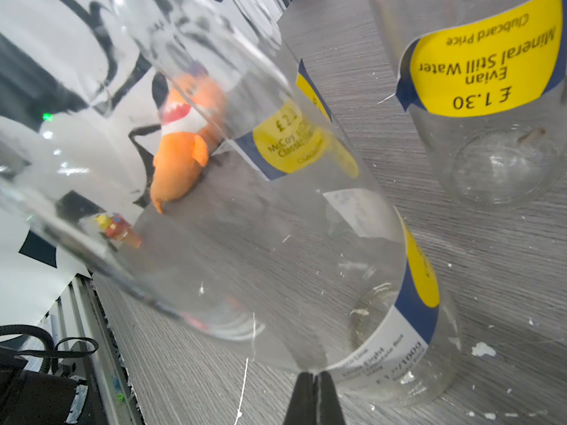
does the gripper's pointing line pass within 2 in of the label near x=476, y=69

no

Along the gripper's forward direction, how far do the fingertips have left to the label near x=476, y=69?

5.6 cm

